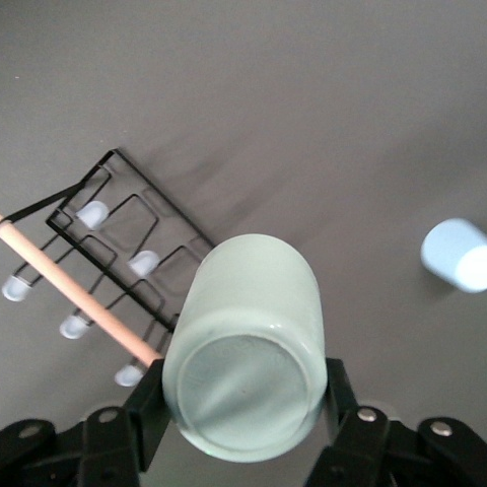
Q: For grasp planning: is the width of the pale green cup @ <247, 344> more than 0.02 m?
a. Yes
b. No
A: a
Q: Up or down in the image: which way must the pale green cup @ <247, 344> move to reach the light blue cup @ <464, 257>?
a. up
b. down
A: a
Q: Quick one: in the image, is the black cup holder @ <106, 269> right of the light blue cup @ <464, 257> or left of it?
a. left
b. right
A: a
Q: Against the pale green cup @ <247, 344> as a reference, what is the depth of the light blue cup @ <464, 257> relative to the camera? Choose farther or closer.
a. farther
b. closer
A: a
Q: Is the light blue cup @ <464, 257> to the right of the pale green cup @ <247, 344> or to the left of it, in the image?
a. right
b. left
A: a
